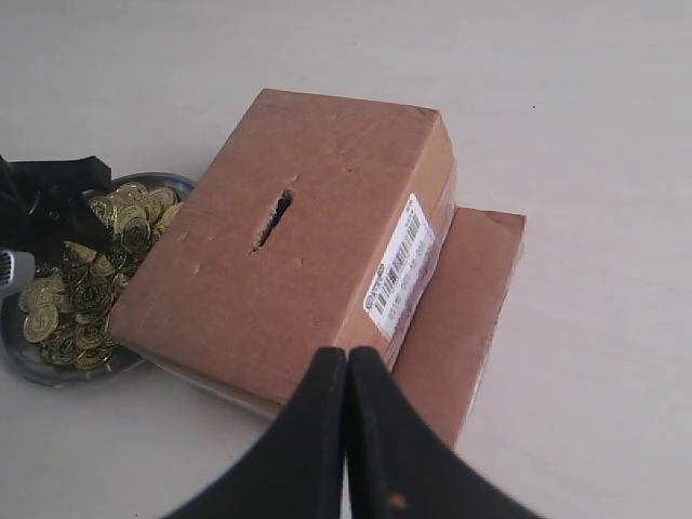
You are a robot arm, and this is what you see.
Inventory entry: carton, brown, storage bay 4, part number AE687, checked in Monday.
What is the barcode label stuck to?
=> The barcode label is stuck to the side of a brown box.
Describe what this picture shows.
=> A brown box with a slot in its top and a barcode label on its side sits on a pale surface beside a metal bowl of gold-coloured coins, with dark gripper parts at the edges of the view.
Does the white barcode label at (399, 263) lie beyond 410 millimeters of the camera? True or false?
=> False.
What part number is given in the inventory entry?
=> The part number is AE687.
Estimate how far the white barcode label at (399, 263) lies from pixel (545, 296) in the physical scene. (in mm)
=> 116 millimeters.
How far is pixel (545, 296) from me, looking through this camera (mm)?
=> 352 millimeters.
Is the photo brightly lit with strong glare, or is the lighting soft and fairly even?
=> The lighting is soft and fairly even, without strong glare.
